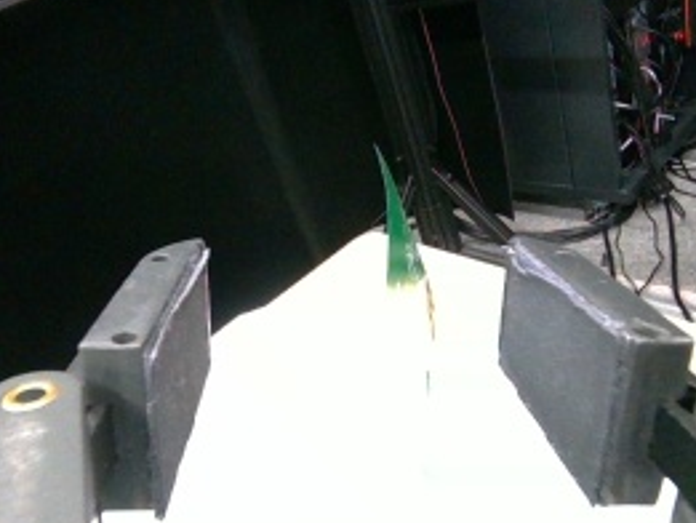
Tell me how far into the scene pixel [118, 14] sits, measured from the camera. Report lengths in centimeters. Tell me briefly.
Close to 110 cm.
Calculate the distance from pixel [68, 356] to pixel [118, 14]. Report lengths in centimeters. Tell me briefly.
Just about 72 cm.
What's the straight distance from pixel [518, 132] over to pixel [460, 217] in centimeters? Tell me briefly.
About 29 cm.
Pixel [460, 217] nearer to the lens than pixel [68, 356]? Reply YES or NO.
NO.
Say which is nearer to the lens: pixel [532, 182] or pixel [284, 33]. Tell me briefly.
Going with pixel [284, 33].
